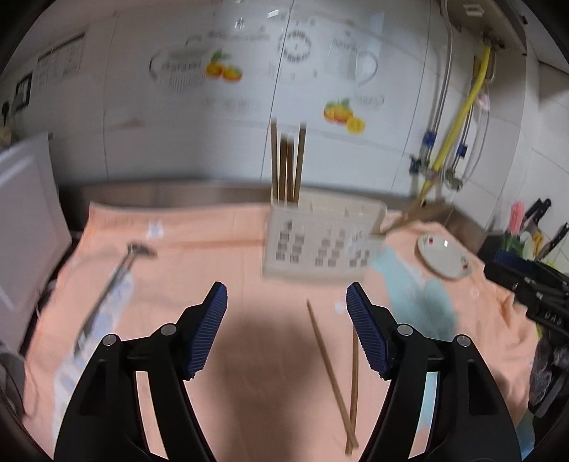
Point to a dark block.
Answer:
(491, 246)

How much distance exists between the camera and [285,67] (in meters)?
0.307

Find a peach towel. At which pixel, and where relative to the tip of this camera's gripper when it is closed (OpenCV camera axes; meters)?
(221, 270), offset (-0.112, 0.035, 0.226)

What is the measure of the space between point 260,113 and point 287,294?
12.38 inches

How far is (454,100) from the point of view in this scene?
0.386 metres

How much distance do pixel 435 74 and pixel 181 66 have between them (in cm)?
56.2

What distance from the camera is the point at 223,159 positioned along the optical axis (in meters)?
0.382

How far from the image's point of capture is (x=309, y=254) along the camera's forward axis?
0.332 m

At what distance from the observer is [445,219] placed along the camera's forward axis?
60.1 centimetres

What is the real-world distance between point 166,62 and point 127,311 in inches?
15.76

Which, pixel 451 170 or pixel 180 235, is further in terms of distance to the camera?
pixel 451 170

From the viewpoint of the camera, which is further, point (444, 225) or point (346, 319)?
point (444, 225)

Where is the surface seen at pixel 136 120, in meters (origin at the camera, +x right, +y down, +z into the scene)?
(-0.272, -0.197, 0.290)

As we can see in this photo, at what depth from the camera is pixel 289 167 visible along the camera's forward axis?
24.2cm

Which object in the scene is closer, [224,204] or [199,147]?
[199,147]

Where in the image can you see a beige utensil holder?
(320, 245)

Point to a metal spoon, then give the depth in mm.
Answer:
(110, 284), 252 mm

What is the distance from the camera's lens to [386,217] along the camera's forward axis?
0.514m

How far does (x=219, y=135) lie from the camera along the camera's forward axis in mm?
354

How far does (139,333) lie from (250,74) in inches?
17.12

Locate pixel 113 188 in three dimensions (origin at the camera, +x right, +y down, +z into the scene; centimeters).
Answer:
(-33.7, -8.0, 32.2)
